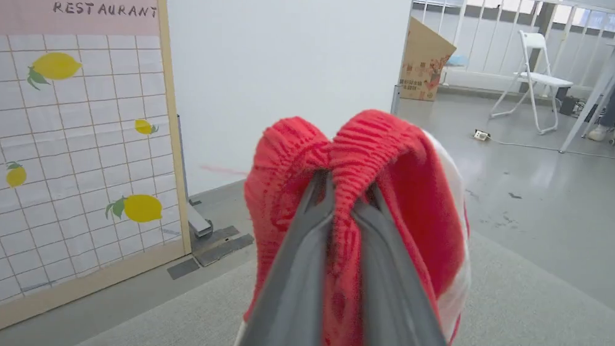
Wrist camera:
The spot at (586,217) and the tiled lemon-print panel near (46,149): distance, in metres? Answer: around 1.941 meters
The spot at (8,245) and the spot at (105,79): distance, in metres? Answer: around 0.385 meters
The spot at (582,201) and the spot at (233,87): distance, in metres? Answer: around 1.738 meters
